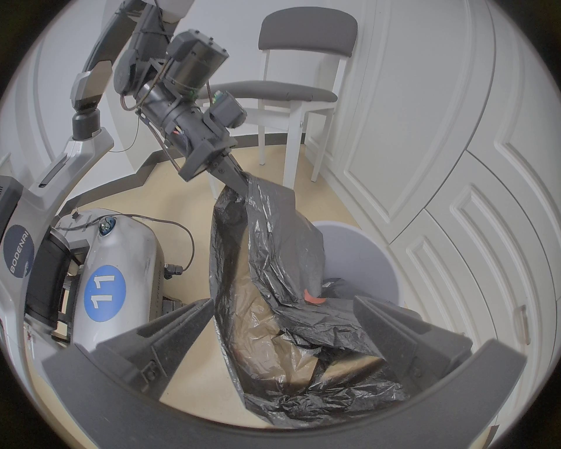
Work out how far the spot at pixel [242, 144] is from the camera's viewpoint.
The spot at pixel [242, 144] sits about 984 millimetres away.
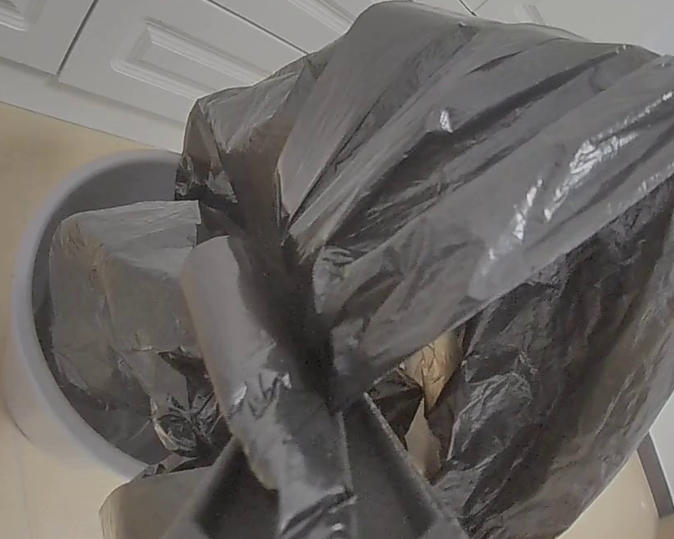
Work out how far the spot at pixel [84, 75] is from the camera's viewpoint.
The spot at pixel [84, 75] sits about 403 millimetres away.
